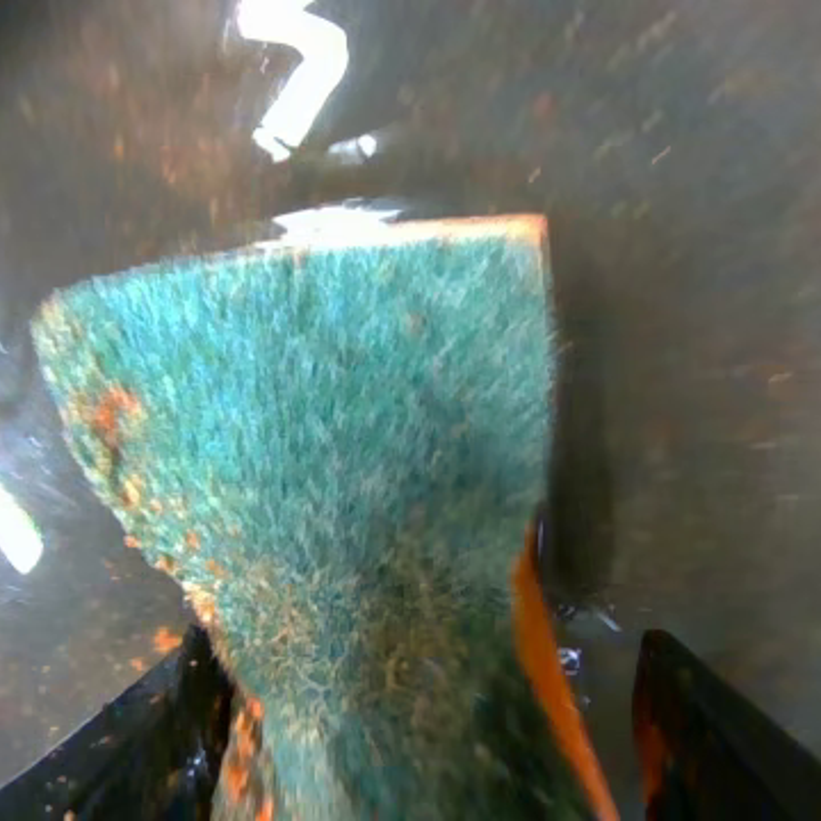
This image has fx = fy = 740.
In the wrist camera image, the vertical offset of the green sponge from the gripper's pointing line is 42 mm up.
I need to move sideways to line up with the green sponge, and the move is 12 mm to the left.
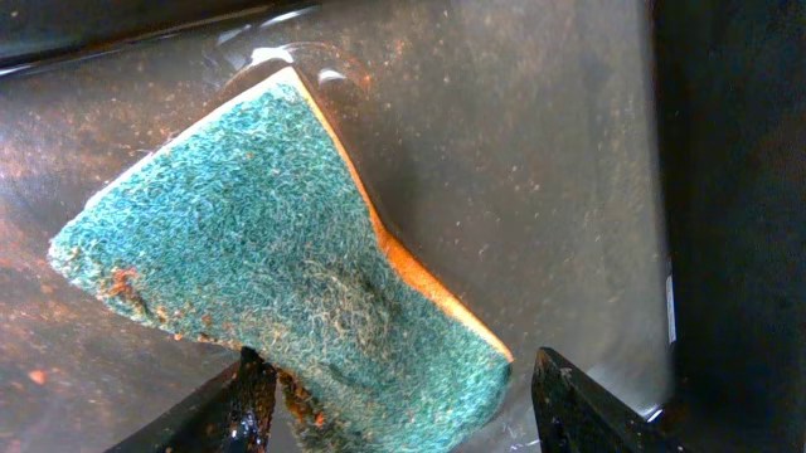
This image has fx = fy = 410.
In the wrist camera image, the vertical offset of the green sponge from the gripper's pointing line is 31 mm up.
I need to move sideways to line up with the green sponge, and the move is 35 mm to the left.
